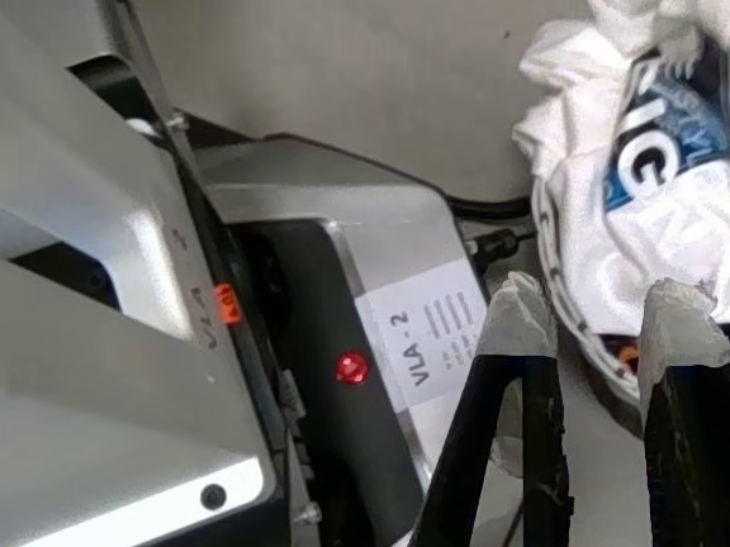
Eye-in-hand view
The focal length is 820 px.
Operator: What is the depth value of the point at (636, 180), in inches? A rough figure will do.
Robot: 22 inches
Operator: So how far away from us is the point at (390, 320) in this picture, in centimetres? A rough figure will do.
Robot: 68 centimetres
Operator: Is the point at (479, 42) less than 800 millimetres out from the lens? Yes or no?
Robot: no
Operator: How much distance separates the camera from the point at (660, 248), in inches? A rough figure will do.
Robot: 22 inches
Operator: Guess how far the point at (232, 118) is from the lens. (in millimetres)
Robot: 1031 millimetres
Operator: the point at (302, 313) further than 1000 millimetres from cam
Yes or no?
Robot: no
